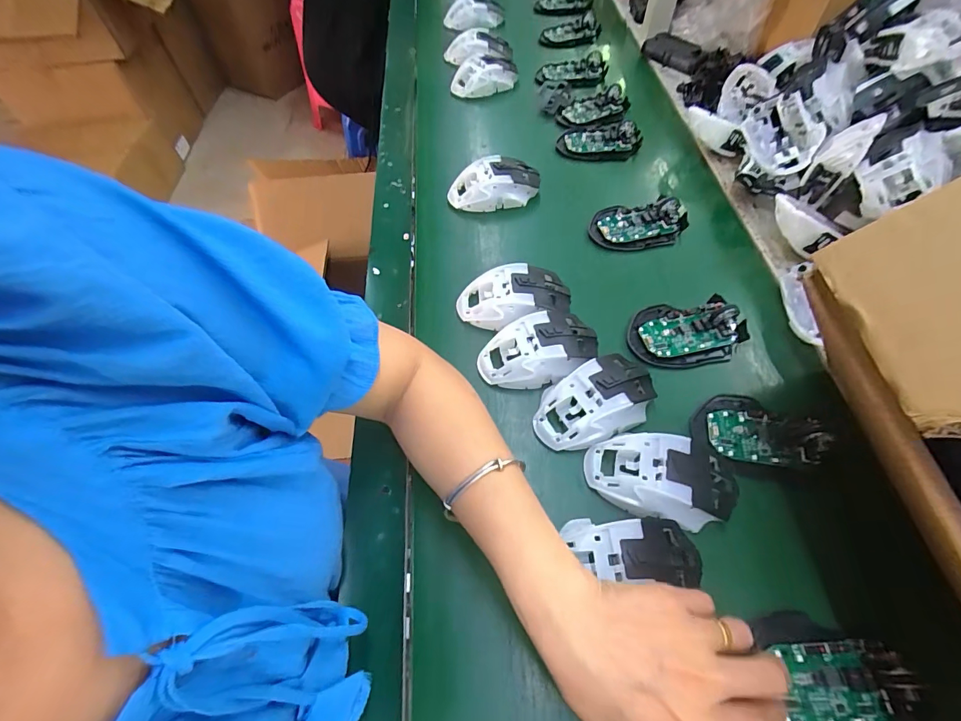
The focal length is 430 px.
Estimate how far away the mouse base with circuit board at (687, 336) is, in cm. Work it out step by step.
Opposite edges: (626, 343), (746, 321)
Real size ≈ 12.2 cm
Size in the image = √((746 − 626)² + (343 − 321)²) = 122 px
Depth = focal length × real size ÷ size in the image = 430 × 12.2 ÷ 122 = 43.0 cm
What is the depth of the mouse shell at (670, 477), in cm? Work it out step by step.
Opposite edges: (586, 451), (737, 499)
Real size ≈ 12.7 cm
Size in the image = √((737 − 586)² + (499 − 451)²) = 158 px
Depth = focal length × real size ÷ size in the image = 430 × 12.7 ÷ 158 = 34.6 cm
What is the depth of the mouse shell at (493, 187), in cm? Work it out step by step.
Opposite edges: (450, 185), (540, 185)
Real size ≈ 11.3 cm
Size in the image = 540 − 450 = 90 px
Depth = focal length × real size ÷ size in the image = 430 × 11.3 ÷ 90 = 54.0 cm
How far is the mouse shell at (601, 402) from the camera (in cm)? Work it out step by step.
Opposite edges: (533, 429), (650, 377)
Real size ≈ 11.3 cm
Size in the image = √((650 − 533)² + (429 − 377)²) = 128 px
Depth = focal length × real size ÷ size in the image = 430 × 11.3 ÷ 128 = 38.0 cm
